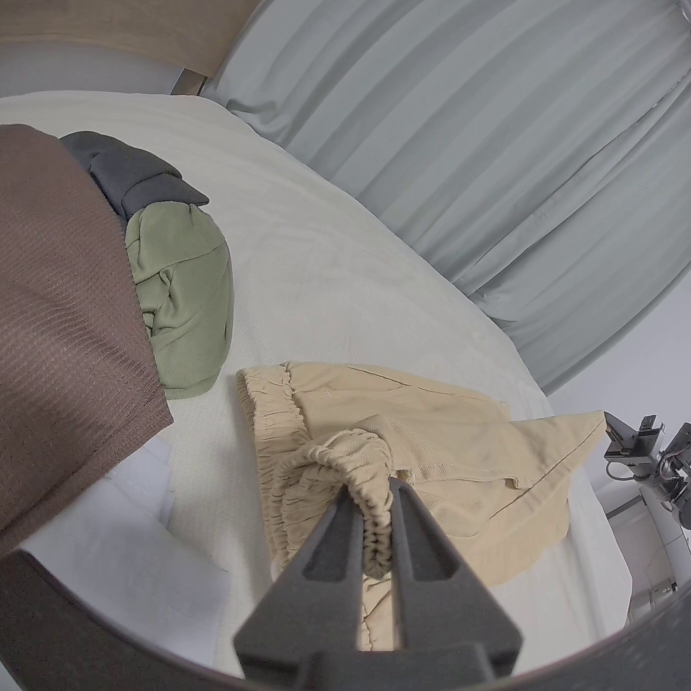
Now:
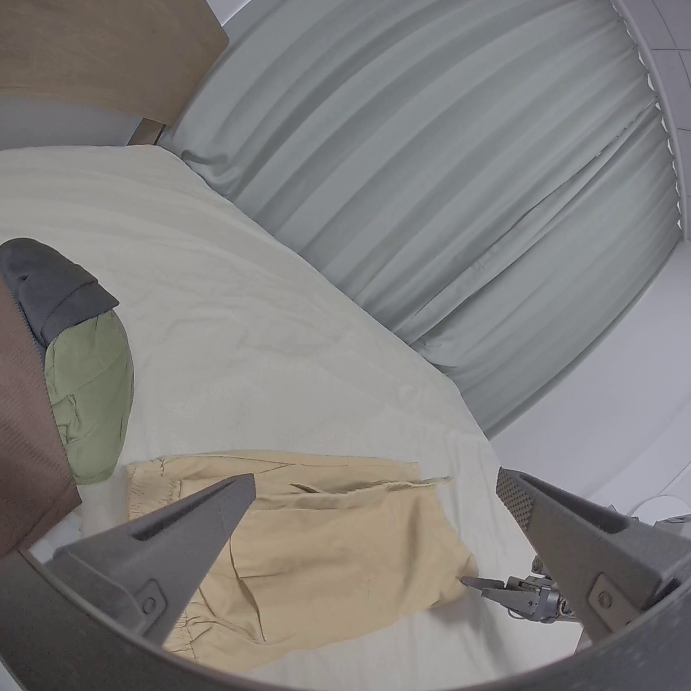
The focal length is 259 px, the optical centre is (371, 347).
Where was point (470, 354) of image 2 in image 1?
[528, 308]
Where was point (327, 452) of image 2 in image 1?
[434, 379]
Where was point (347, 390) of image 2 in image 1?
[433, 325]
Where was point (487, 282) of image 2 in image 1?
[548, 231]
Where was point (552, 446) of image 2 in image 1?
[604, 409]
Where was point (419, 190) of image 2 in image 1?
[478, 132]
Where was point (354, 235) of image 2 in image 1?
[412, 179]
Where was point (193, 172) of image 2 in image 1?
[241, 120]
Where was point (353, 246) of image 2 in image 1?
[411, 190]
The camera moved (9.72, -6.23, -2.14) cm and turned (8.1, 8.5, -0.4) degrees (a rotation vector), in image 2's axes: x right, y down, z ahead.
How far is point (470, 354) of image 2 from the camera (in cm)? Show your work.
Match in image 1: (528, 308)
Lens distortion: too large to triangulate
Estimated depth ≈ 151.6 cm
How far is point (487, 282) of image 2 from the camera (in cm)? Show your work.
Match in image 1: (548, 231)
Lens distortion: too large to triangulate
Estimated depth ≈ 124.6 cm
